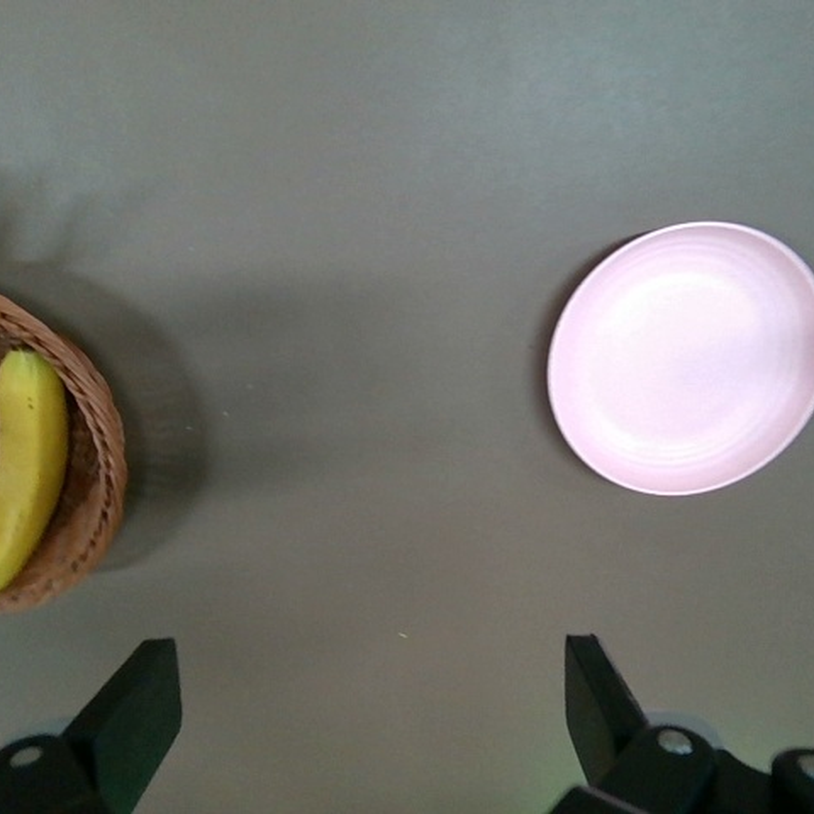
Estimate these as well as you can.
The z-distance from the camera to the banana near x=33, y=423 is 0.426 meters.
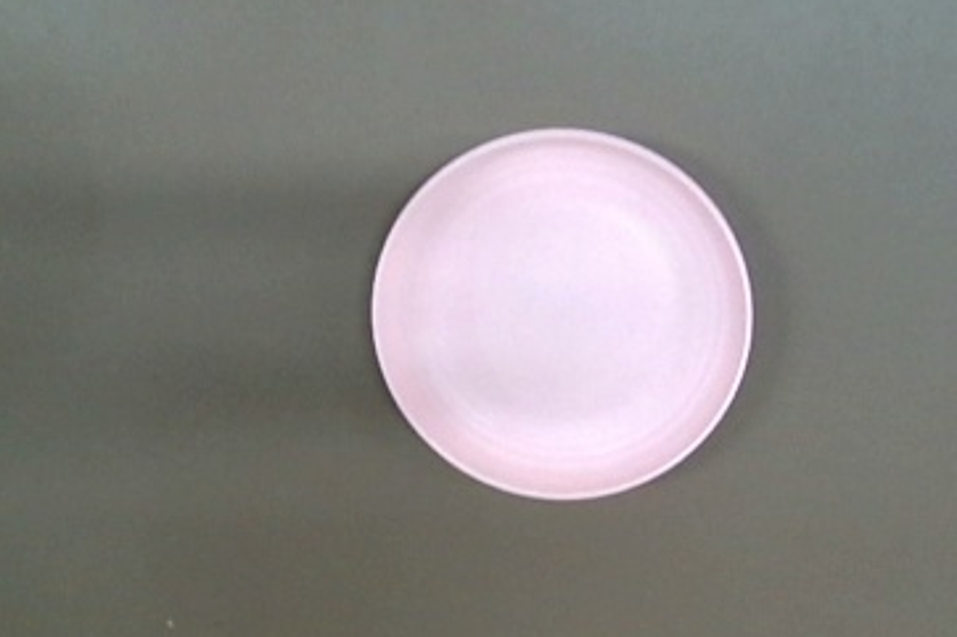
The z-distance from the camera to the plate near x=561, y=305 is 0.547 meters.
